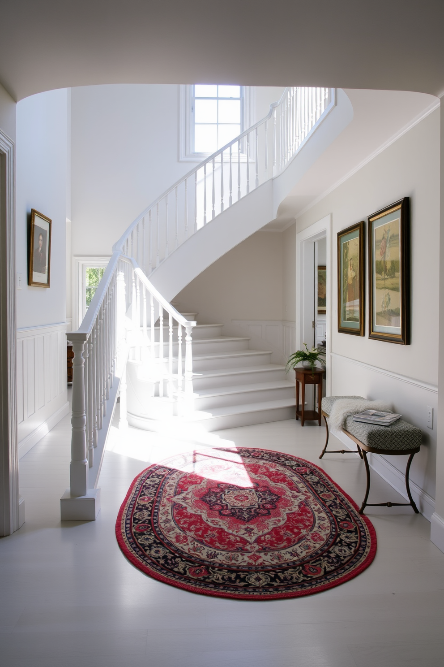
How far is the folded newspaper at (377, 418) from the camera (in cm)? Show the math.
Edge pixels: (354, 414), (396, 421)
True span ≈ 28.7 cm
Apparent span = √((396 - 354)² + (421 - 414)²) = 43 px
Focal length ≈ 440 px
Distance from the camera = focal length × true span / apparent span = 440 × 28.7 / 43 = 293.7 cm
